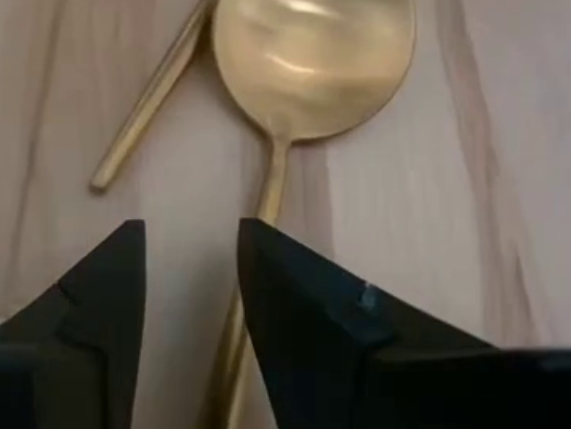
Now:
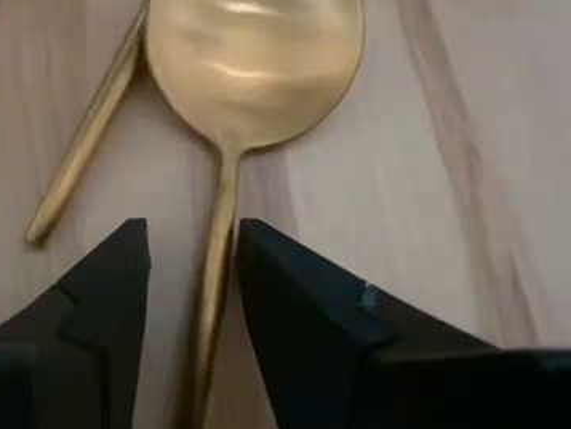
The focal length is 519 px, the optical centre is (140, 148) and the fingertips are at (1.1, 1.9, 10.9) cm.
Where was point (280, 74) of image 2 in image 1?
[333, 73]
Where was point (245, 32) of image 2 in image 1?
[304, 30]
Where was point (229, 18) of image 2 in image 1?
[291, 15]
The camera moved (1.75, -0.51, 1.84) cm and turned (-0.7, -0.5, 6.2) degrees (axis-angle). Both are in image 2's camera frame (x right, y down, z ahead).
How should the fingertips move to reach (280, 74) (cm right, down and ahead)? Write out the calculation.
In image 1: (333, 73)
Lens distortion: small
Without the rotation = (333, 73) rotated by (0.7, 0.5, -6.2) degrees = (329, 45)
Parallax in x = 329 - 280 = 49 px
Pixels from centre = 329 - 140 = 189 px
Depth = (focal length · move right - pixels from centre · move ahead) / parallax = (519 · 1.75 - 189 · 1.84) / 49 = (908.25 - 347.76) / 49 = 560.49 / 49 = 11.4 cm
Right of the camera = (x - centre x) · depth / focal length = (280 - 140) · 11.4 / 519 = 3.1 cm
Down from the camera = (y - centre y) · depth / focal length = (74 - 148) · 11.4 / 519 = -1.6 cm
Offset = (right, down, depth) - fingertips = (3.1, -1.6, 11.4) - (1.1, 1.9, 10.9) = (2.0, -3.5, 0.5) cm
Would the fingertips close on that exact spot? no
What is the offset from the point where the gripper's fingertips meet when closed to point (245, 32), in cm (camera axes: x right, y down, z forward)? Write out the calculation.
In image 1: (304, 30)
Lens distortion: small
Without the rotation = (304, 30) rotated by (0.7, 0.5, -6.2) degrees = (295, 6)
Parallax in x = 295 - 245 = 50 px
Pixels from centre = 295 - 140 = 155 px
Depth = (focal length · move right - pixels from centre · move ahead) / parallax = (519 · 1.75 - 155 · 1.84) / 50 = (908.25 - 285.2) / 50 = 623.05 / 50 = 12.5 cm
Right of the camera = (x - centre x) · depth / focal length = (245 - 140) · 12.5 / 519 = 2.5 cm
Down from the camera = (y - centre y) · depth / focal length = (32 - 148) · 12.5 / 519 = -2.8 cm
Offset = (right, down, depth) - fingertips = (2.5, -2.8, 12.5) - (1.1, 1.9, 10.9) = (1.4, -4.7, 1.6) cm
Would the fingertips close on that exact spot? no
